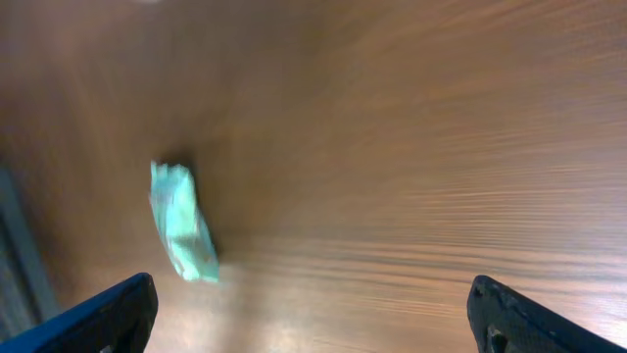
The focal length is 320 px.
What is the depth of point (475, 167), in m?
0.206
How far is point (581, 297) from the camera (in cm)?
19.5
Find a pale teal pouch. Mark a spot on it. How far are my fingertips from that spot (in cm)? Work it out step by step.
Where the fingertips would meet: pixel (310, 292), depth: about 9.5 cm
Pale teal pouch: pixel (181, 226), depth: about 29.5 cm
Ahead = object depth - fingertip depth = 29.5 - 9.5 = 20.0 cm
Right of the fingertips: about -12.0 cm
Down from the fingertips: about 1.2 cm
Distance = sqrt(ahead^2 + right^2 + down^2) = sqrt(20.0^2 + (-12.0)^2 + 1.2^2) = 23.4 cm
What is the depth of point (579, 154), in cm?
18.0
